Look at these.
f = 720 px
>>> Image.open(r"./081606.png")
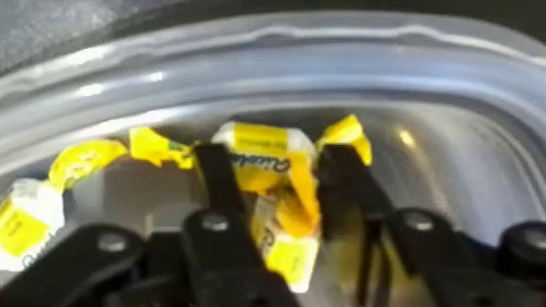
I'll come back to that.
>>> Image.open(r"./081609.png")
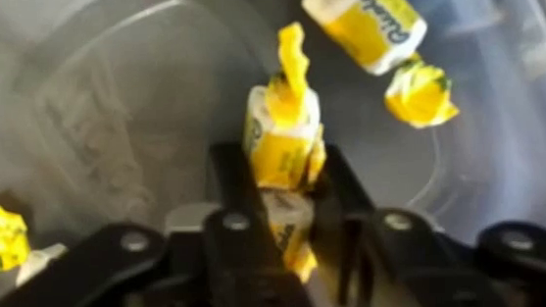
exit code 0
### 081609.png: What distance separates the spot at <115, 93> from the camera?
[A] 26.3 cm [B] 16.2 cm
[B] 16.2 cm

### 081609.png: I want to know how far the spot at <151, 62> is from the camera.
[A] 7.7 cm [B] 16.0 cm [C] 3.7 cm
[B] 16.0 cm

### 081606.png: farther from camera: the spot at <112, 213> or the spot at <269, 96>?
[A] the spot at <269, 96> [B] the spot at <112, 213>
[B] the spot at <112, 213>

